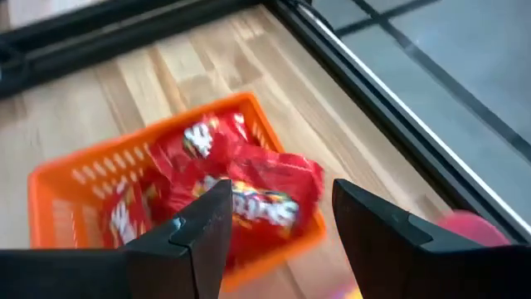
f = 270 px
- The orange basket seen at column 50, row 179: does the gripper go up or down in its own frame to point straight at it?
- Down.
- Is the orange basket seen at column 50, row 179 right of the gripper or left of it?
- Left.
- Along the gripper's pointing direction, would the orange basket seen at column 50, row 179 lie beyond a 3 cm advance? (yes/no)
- Yes.
